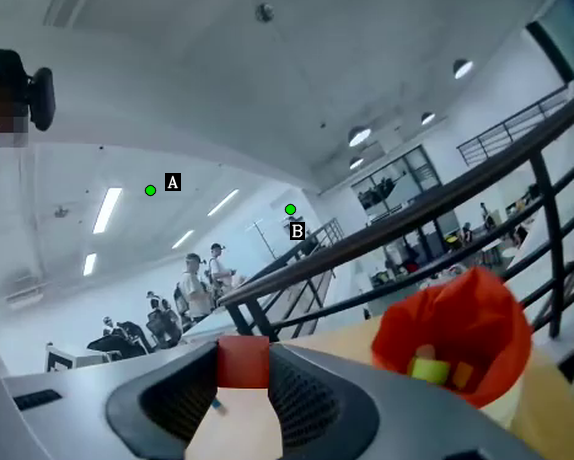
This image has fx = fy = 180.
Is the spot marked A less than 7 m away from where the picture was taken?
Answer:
Yes
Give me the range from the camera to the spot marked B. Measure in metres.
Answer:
Around 5.45 m
